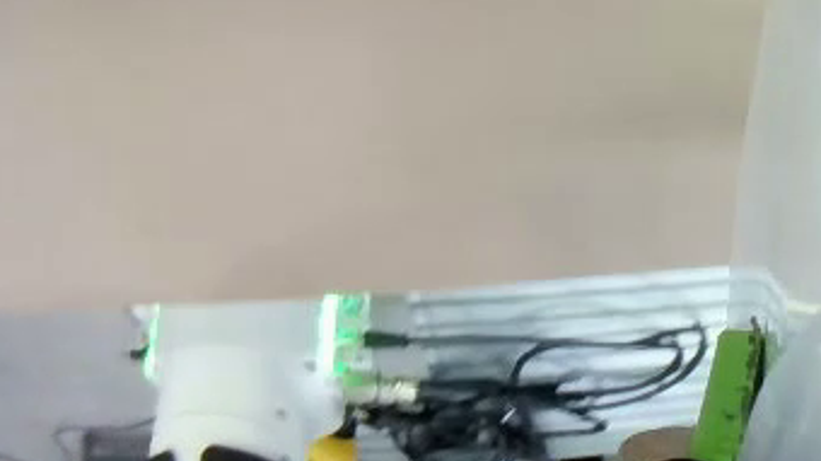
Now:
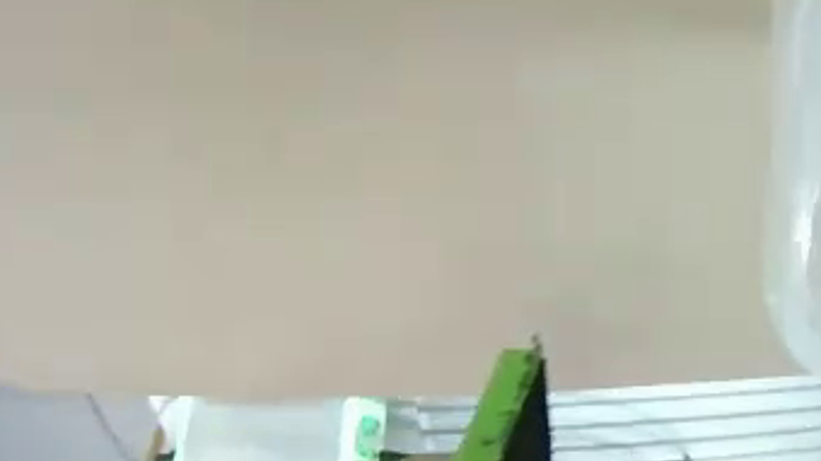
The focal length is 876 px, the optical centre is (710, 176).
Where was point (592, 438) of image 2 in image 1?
[596, 305]
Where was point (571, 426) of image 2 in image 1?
[572, 292]
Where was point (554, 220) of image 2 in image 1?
[533, 97]
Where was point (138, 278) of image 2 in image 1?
[68, 189]
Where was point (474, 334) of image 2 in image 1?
[448, 226]
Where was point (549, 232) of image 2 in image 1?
[528, 111]
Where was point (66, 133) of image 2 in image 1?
out of view
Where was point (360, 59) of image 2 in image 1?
out of view
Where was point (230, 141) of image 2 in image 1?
[143, 29]
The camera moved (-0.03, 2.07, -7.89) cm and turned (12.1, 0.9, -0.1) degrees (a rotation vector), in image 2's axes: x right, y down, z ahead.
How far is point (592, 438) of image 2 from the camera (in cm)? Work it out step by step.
Match in image 1: (596, 305)
Lens distortion: too large to triangulate
Estimated depth ≈ 74.8 cm
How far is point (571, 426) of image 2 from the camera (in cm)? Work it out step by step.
Match in image 1: (572, 292)
Lens distortion: too large to triangulate
Estimated depth ≈ 73.5 cm
